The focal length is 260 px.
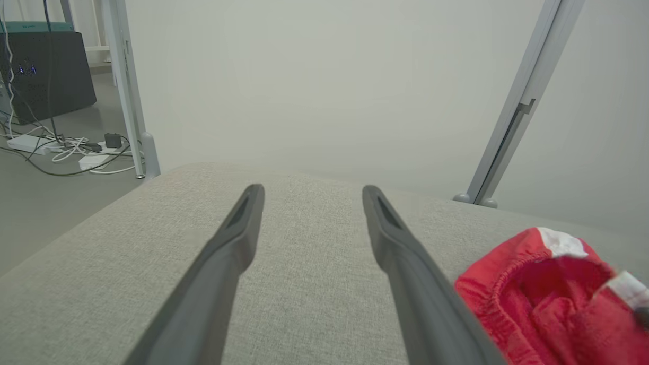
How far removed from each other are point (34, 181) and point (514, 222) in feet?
4.957

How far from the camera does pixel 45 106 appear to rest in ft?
4.447

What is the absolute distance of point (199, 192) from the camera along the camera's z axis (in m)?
0.356

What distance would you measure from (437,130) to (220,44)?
585 mm

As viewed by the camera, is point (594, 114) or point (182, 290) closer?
point (182, 290)

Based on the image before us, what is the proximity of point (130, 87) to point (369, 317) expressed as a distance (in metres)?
1.019

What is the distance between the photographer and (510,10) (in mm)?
496

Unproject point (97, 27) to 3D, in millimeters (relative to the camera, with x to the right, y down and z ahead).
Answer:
(-2186, -1495, 2327)

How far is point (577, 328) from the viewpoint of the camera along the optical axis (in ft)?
0.599

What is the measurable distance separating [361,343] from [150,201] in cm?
30.1

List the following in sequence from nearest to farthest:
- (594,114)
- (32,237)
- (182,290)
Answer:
1. (182,290)
2. (594,114)
3. (32,237)

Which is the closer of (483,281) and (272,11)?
(483,281)

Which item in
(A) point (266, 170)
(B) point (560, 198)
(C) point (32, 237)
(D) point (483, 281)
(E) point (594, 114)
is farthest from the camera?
(C) point (32, 237)

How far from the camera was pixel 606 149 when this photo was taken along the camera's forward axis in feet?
1.875

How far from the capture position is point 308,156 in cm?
73.8

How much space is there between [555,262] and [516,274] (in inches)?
1.39

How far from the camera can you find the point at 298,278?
0.238 meters

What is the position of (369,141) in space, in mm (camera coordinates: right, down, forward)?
(120, -108, 681)

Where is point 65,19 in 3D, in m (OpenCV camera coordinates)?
(-1.632, -1.025, 1.493)

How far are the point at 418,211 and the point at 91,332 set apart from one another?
359 millimetres

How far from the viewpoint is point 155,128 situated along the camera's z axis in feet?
2.626

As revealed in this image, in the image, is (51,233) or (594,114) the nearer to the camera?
(594,114)

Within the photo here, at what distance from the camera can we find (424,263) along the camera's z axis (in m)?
0.069
